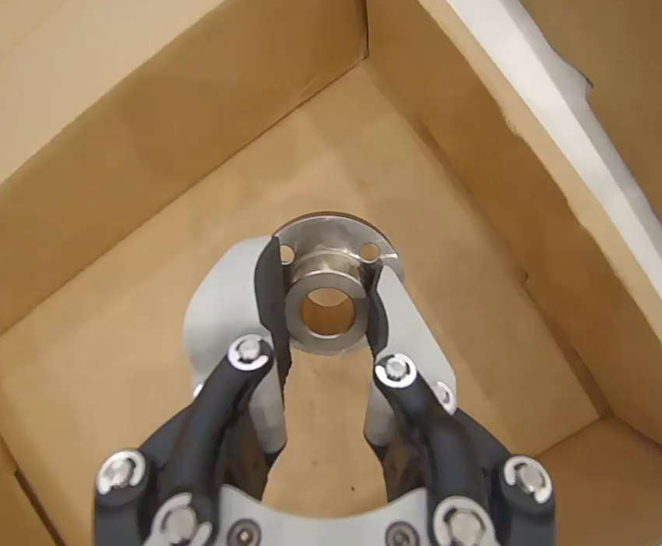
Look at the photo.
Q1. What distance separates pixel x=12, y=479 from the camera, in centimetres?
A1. About 20.1 centimetres

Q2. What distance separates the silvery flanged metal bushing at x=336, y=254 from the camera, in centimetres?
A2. About 12.7 centimetres

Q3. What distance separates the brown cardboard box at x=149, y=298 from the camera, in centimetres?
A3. About 19.7 centimetres

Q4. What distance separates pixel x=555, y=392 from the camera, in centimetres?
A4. About 16.9 centimetres

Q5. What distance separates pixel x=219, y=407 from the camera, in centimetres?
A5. About 7.4 centimetres

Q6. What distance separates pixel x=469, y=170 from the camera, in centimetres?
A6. About 15.8 centimetres

